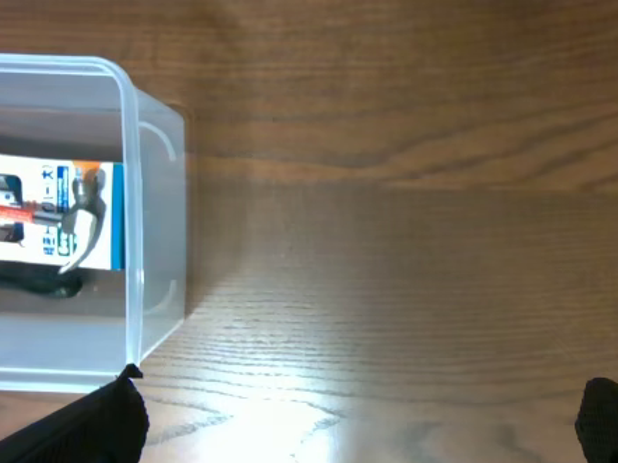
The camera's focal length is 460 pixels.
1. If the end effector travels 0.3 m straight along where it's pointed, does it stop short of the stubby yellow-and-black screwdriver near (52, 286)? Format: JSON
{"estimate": false}
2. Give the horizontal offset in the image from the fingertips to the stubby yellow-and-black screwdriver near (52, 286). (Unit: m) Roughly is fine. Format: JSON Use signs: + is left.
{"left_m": 0.23}
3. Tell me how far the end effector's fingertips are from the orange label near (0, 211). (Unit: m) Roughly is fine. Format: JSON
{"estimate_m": 0.34}
